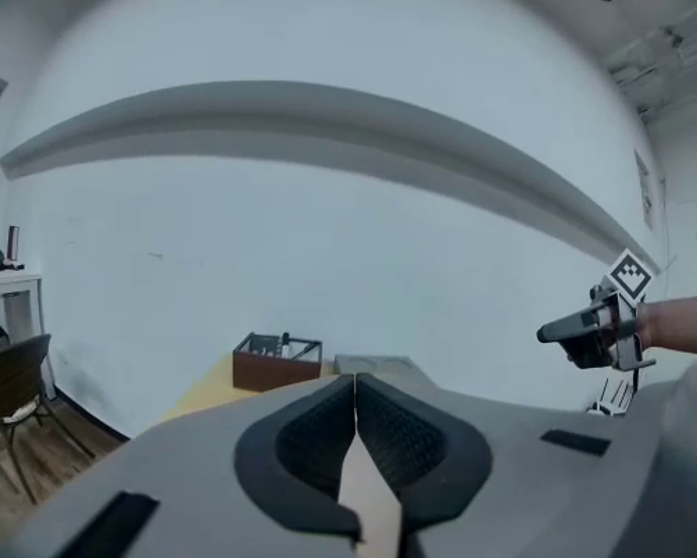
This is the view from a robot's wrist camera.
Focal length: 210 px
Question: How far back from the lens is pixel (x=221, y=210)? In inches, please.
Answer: Depth: 22.5 in.

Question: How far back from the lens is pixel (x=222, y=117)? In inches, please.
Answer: Depth: 21.0 in.

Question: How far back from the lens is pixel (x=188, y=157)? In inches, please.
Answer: Depth: 21.3 in.

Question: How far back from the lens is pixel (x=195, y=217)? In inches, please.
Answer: Depth: 22.3 in.

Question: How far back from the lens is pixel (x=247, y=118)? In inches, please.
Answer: Depth: 21.4 in.

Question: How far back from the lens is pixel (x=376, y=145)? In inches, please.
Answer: Depth: 23.1 in.

